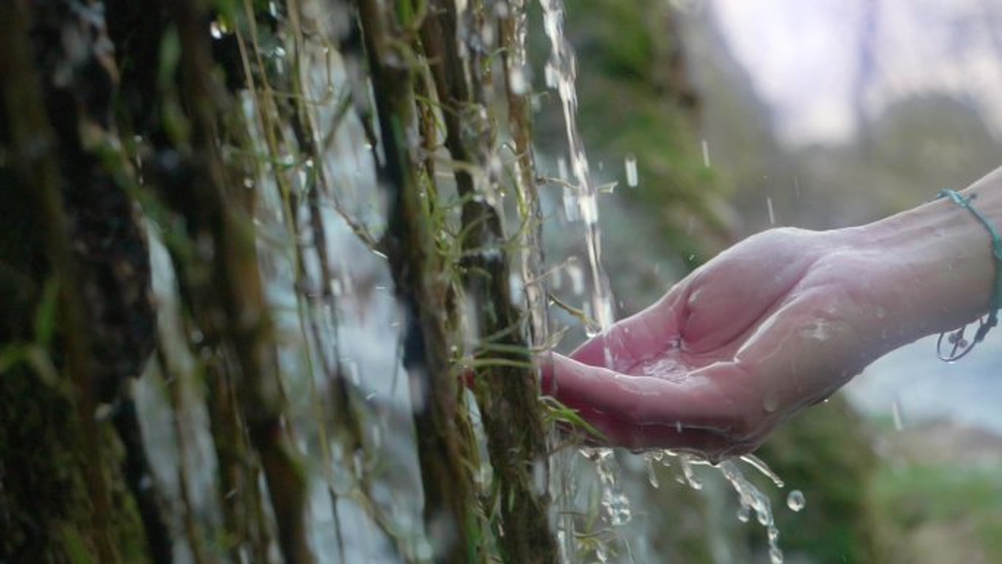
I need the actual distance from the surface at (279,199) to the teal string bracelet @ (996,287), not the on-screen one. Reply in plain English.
Roughly 0.298 meters in a straight line.
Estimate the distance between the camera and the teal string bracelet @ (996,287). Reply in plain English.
About 0.570 meters.
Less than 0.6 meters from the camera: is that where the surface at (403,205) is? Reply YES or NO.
YES
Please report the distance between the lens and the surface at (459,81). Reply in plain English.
I'd say 0.389 meters.
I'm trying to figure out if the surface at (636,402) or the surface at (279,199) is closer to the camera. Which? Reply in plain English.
The nearer one is the surface at (279,199).
